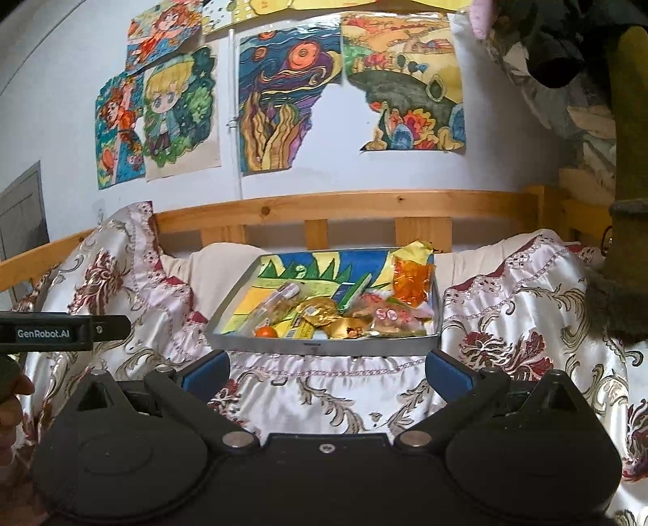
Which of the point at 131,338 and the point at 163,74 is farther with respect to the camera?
the point at 163,74

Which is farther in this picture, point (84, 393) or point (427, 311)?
point (427, 311)

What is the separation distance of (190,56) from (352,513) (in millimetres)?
919

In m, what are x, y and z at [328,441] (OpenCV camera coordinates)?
(0.000, 0.034, 0.057)

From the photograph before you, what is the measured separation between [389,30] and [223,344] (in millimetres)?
736

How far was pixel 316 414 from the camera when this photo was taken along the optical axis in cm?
30.4

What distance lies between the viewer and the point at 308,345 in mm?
399

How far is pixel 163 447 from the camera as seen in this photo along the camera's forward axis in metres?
0.05

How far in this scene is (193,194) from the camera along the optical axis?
2.345ft

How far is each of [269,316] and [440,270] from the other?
0.30m

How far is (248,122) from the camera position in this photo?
2.073 feet

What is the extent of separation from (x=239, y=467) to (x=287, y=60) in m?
0.76

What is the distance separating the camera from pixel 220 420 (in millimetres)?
62

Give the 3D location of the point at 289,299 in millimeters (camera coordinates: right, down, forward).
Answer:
(-62, 32, 495)

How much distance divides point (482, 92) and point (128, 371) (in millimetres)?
837

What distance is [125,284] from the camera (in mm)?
505

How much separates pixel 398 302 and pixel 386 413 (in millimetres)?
154

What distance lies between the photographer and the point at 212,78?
60.3cm

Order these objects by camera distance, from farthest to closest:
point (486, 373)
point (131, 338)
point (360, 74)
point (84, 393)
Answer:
point (360, 74), point (131, 338), point (486, 373), point (84, 393)

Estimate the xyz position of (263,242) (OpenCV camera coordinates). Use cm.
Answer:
(-14.5, -8.3, 66.7)

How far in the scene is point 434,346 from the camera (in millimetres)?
357

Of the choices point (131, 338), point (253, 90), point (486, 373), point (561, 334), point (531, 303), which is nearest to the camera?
point (486, 373)

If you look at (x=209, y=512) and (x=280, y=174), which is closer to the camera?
(x=209, y=512)
